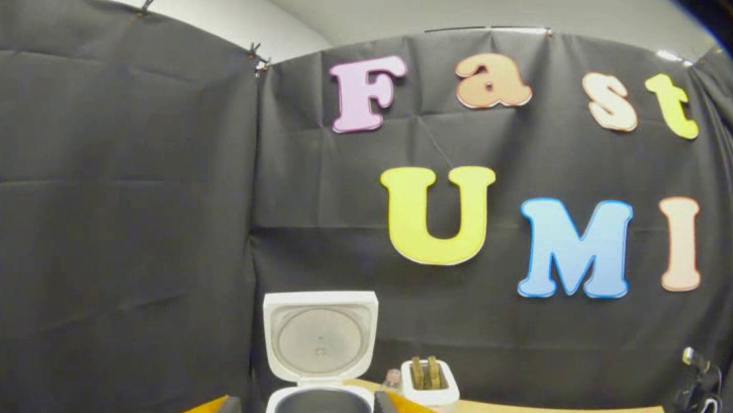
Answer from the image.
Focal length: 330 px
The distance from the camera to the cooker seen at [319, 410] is 0.64 m.
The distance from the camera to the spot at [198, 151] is 1.01 m.
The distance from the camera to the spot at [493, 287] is 0.90 m.
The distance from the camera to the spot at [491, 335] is 0.88 m.
